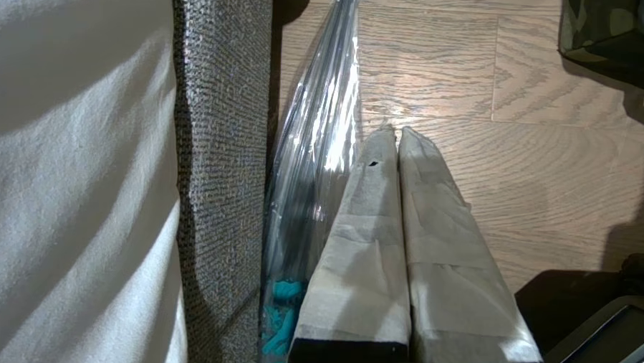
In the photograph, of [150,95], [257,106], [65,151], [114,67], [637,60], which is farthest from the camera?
[637,60]

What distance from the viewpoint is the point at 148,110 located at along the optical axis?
221mm

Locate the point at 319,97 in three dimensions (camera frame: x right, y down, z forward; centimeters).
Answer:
(-0.2, -9.8, 54.2)

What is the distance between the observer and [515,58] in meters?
0.550

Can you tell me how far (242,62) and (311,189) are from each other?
20.4 centimetres

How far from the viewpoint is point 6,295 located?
0.139 meters

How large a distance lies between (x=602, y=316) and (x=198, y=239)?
341 mm

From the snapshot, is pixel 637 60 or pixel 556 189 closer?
pixel 637 60

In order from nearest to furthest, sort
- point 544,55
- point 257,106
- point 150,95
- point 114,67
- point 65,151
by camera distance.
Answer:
1. point 65,151
2. point 114,67
3. point 150,95
4. point 257,106
5. point 544,55

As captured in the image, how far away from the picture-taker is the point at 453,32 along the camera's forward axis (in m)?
0.555

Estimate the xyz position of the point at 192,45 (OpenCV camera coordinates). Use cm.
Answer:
(-7.4, -7.8, 26.8)

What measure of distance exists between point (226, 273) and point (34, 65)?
8.74 inches

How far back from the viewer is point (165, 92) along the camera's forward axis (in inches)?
9.36

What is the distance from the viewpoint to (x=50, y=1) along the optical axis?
151 mm

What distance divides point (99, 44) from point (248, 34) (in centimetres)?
19.9

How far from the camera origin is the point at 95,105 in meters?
0.178

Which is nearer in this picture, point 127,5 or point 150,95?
point 127,5

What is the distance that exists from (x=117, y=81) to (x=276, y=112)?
0.395m

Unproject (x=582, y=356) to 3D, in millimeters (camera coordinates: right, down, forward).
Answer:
(212, 143, 364)

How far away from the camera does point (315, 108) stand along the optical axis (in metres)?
0.539

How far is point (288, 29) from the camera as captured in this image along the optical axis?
0.578 meters

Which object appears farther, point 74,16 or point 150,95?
point 150,95

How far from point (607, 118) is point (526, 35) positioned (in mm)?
144
